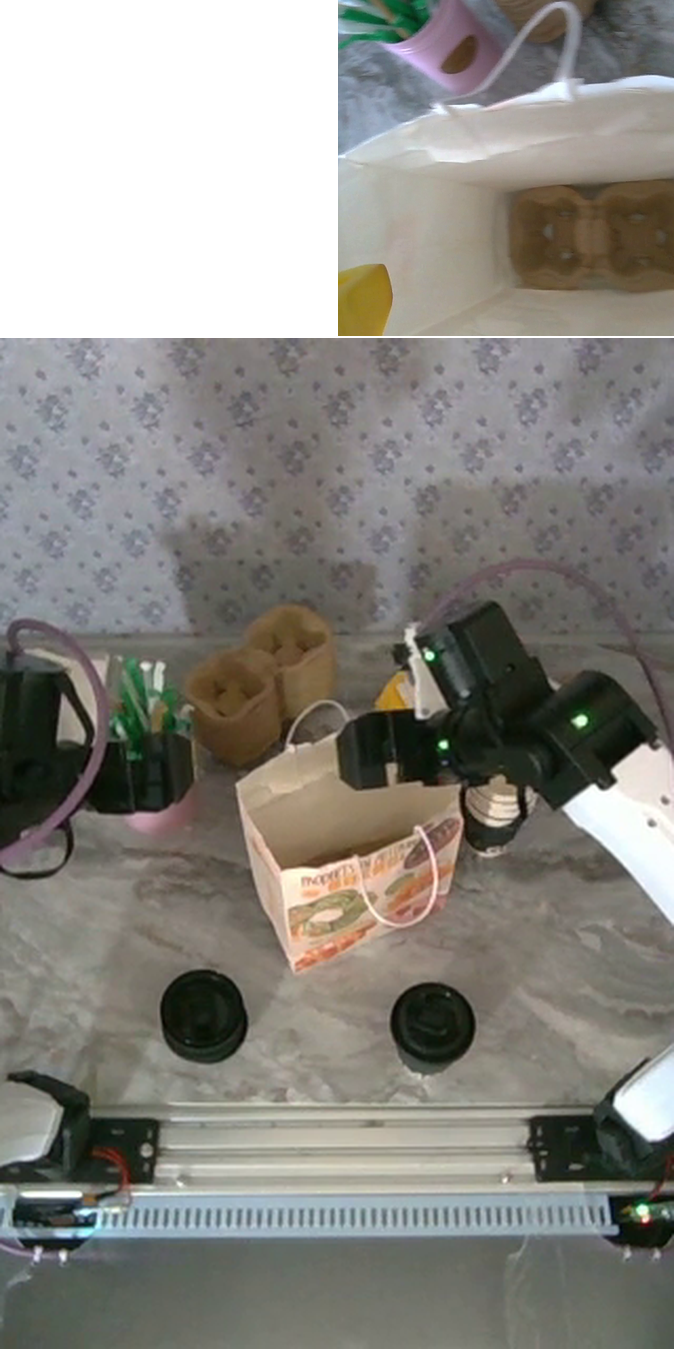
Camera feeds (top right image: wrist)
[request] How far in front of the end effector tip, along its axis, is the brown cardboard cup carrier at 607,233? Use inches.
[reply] 8.2in
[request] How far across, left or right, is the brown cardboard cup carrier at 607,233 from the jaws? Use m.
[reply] right 0.079m
